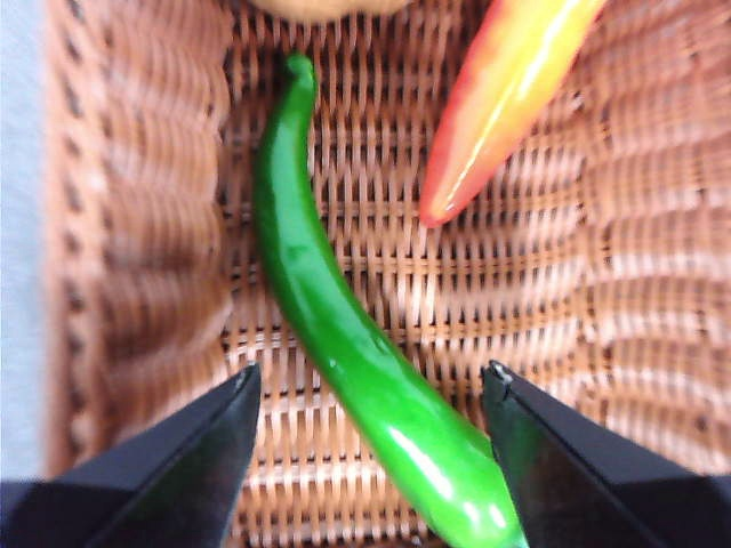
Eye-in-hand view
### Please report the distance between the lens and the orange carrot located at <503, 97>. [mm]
166 millimeters

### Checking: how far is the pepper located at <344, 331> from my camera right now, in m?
0.156 meters

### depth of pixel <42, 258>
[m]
0.114 meters

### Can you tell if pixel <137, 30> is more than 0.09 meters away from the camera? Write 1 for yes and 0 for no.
1

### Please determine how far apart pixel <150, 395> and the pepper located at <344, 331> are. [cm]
5.5 centimeters

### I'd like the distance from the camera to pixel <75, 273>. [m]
0.115 meters

